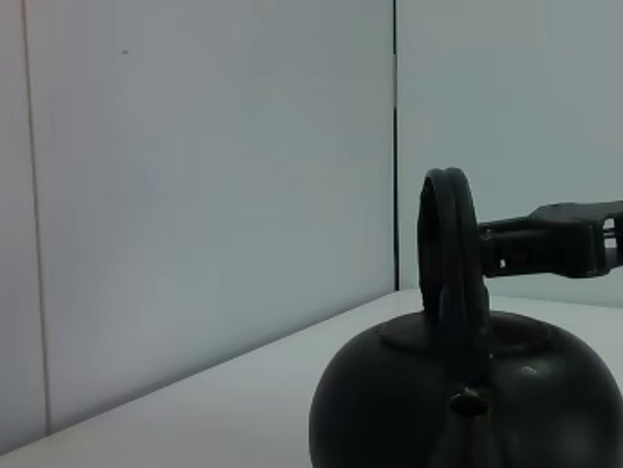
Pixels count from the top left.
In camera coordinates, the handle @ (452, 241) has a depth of 41.0 cm.
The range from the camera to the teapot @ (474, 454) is 39.7 cm.
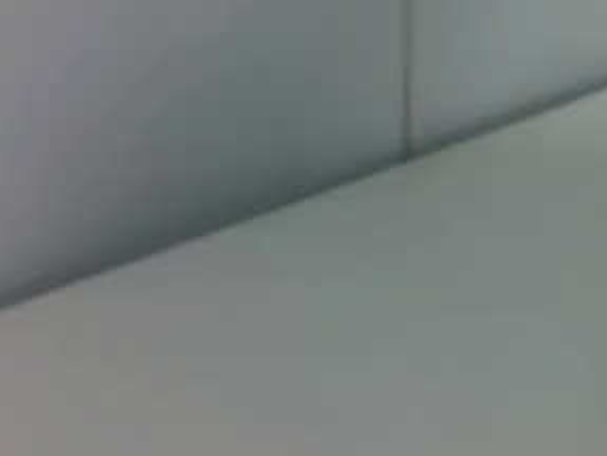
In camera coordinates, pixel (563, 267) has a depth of 43.8 cm.
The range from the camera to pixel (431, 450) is 33.6 cm.
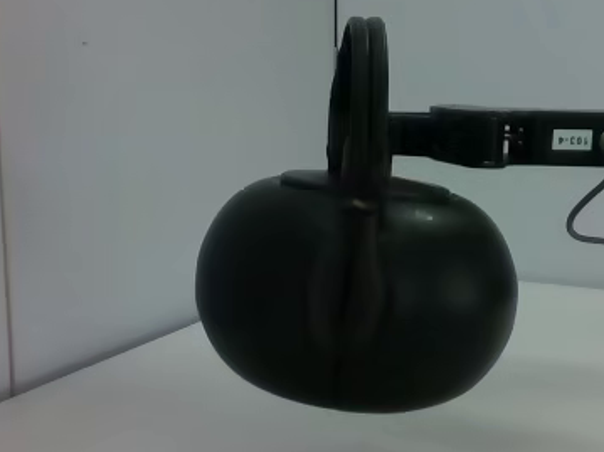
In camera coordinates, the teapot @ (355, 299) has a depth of 34.2 cm.
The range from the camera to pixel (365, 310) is 34.2 cm.
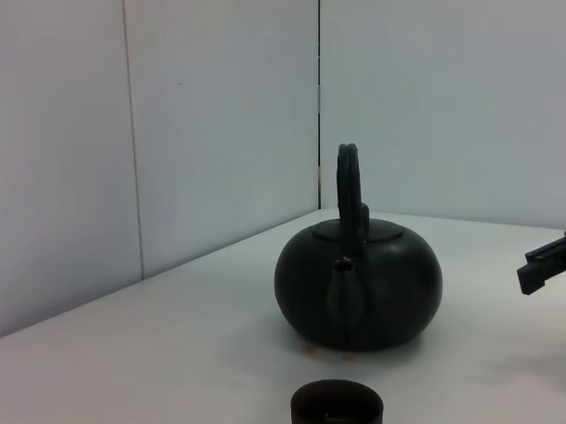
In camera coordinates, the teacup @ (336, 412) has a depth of 34.1 cm.
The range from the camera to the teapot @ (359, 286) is 42.2 cm.
